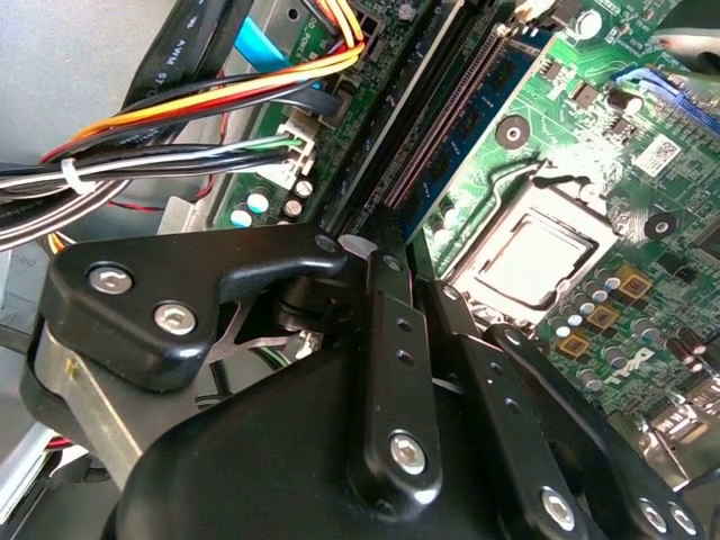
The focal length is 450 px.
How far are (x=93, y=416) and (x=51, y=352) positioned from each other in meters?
0.014

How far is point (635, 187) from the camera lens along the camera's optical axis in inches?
6.57

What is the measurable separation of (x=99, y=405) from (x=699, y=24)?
14.8cm

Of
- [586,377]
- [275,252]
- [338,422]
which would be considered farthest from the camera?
[586,377]

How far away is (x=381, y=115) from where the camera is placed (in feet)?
0.472

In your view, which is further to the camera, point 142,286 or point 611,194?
point 611,194

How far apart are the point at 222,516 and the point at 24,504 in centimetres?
16.8

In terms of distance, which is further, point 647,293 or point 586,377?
point 586,377

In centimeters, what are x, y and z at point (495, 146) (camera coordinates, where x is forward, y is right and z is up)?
(16.0, 4.9, 4.3)

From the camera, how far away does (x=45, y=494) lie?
19.7 cm

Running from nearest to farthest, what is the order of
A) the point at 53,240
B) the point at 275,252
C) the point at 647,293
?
1. the point at 275,252
2. the point at 53,240
3. the point at 647,293

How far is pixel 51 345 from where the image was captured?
72 millimetres

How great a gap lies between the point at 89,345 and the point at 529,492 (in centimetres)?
7.2

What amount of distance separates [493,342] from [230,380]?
162 millimetres

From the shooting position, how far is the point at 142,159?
111 mm

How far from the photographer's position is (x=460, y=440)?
0.268ft

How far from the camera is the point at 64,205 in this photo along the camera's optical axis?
11.8 cm

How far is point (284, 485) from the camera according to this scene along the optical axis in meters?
0.060

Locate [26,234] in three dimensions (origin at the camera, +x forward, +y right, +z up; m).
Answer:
(0.116, -0.087, 0.008)

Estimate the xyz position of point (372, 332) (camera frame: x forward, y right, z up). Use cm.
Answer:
(9.0, 0.3, -1.3)

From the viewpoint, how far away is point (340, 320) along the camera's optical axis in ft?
0.371

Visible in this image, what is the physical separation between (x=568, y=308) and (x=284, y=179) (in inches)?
5.23

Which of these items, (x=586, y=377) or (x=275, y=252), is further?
(x=586, y=377)
